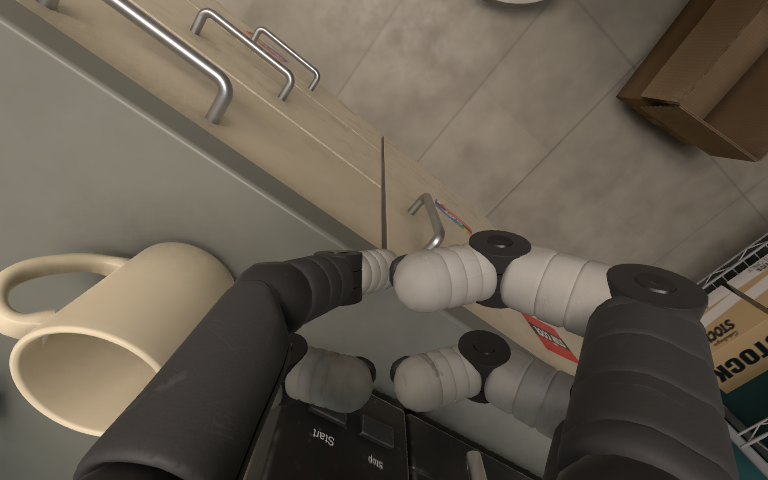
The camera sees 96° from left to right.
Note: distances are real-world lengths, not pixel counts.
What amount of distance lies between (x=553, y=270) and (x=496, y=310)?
0.377 m

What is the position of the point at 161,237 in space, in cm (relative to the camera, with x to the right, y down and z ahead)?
(-15.7, -0.2, 24.6)

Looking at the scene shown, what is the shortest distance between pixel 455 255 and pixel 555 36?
1.107m

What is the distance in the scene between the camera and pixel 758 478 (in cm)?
108.6

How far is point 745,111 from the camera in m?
0.929

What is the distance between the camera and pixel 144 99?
0.722 feet

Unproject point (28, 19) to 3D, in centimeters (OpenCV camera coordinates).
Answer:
(-20.7, -12.9, 20.2)

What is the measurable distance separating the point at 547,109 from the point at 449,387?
3.652 feet

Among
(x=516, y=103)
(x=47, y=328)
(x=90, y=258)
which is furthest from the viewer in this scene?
(x=516, y=103)

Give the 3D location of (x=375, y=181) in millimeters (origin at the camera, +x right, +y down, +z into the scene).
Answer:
(-13, -88, 522)

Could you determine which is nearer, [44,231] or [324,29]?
[44,231]

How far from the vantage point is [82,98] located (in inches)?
8.06

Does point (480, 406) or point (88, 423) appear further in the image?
point (480, 406)

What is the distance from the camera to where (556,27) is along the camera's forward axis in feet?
3.045

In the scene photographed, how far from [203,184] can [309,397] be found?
0.586 feet

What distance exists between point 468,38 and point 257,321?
3.502 feet

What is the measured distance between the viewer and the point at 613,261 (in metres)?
1.251

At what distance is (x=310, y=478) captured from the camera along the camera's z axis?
0.684 feet

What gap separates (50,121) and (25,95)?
0.017 m

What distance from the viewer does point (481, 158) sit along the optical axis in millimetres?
1083

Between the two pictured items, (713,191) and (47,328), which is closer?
(47,328)

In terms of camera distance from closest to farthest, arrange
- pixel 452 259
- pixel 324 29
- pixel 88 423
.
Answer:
pixel 452 259
pixel 88 423
pixel 324 29

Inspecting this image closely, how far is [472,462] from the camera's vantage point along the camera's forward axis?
9.81 inches
